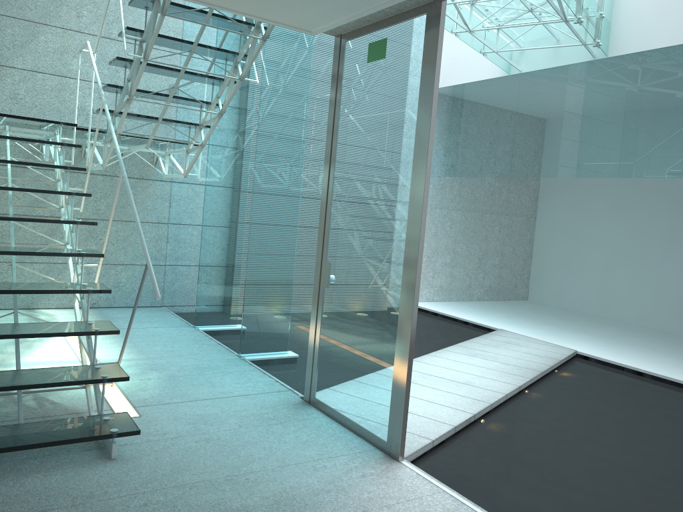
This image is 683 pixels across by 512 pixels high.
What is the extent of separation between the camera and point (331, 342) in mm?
3153

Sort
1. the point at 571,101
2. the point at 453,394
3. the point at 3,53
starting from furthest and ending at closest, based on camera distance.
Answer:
the point at 571,101 → the point at 3,53 → the point at 453,394

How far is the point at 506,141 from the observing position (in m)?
6.19

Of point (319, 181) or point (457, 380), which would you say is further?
point (457, 380)

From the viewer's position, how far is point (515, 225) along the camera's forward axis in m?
8.39

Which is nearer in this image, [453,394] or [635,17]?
[453,394]

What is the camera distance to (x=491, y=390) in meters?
3.87

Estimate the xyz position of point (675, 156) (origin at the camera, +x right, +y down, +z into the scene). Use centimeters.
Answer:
(267, -63, 473)

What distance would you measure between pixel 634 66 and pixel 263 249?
141 inches

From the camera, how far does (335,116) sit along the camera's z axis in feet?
10.6

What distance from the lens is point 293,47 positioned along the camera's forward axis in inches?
145

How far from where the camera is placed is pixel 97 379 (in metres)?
2.57

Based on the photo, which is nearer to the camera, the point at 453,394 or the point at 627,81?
the point at 453,394

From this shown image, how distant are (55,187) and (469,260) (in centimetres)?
512

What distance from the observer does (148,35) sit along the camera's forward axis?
11.5ft

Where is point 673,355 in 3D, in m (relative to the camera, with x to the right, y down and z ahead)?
(3.12, 1.13, 5.54)

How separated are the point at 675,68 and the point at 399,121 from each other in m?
3.24

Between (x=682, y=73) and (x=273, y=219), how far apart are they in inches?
137

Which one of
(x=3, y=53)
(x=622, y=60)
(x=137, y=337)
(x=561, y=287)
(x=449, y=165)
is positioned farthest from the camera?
(x=561, y=287)

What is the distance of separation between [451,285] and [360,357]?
5067mm

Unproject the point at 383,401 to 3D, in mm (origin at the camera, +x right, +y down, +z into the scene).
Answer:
(194, 772, 2756)

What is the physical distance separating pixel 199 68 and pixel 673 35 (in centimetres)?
394

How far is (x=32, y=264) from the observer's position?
16.6ft
